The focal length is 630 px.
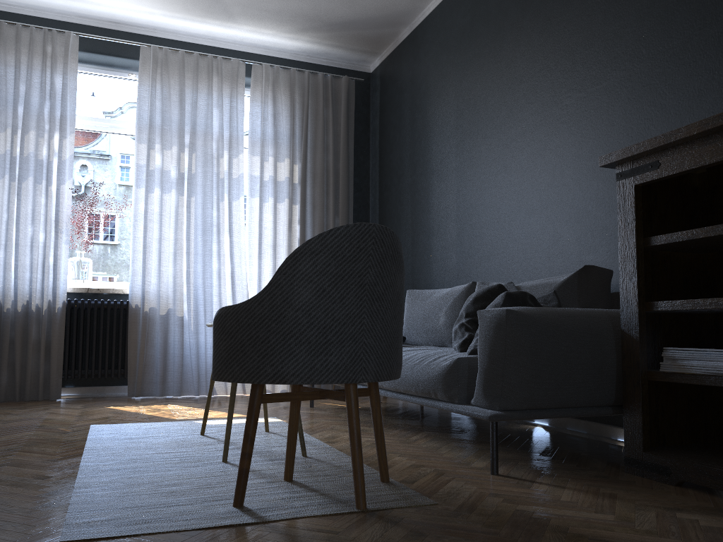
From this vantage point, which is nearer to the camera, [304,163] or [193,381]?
[193,381]

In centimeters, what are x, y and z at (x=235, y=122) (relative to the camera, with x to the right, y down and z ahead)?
(-104, -131, 517)

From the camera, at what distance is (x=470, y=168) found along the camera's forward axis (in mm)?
4157

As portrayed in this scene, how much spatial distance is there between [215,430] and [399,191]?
2.75 meters

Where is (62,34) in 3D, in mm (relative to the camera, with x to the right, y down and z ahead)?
(-2280, -1877, 4773)

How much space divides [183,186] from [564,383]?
364 cm

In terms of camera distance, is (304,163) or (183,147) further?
(304,163)

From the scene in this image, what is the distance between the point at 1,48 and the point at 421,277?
3.52 metres

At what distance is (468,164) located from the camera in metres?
4.18

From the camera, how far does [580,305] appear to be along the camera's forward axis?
2700 millimetres

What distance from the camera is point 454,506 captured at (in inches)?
71.1

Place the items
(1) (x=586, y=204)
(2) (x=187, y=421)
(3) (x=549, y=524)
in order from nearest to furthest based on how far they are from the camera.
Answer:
(3) (x=549, y=524) → (1) (x=586, y=204) → (2) (x=187, y=421)

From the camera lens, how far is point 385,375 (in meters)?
1.87

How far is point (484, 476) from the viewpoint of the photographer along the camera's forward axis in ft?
7.17

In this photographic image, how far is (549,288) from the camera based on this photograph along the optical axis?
2.79 m

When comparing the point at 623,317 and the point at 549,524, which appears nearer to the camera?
the point at 549,524

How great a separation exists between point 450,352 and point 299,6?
129 inches

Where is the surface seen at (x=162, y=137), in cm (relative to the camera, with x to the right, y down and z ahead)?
(-157, -114, 495)

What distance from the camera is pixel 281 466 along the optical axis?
2316 mm

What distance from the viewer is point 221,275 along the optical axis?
499 centimetres

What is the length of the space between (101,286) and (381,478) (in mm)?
3751

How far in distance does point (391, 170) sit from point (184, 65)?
1.89 meters

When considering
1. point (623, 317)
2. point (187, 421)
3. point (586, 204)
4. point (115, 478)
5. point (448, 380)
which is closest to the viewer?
point (115, 478)
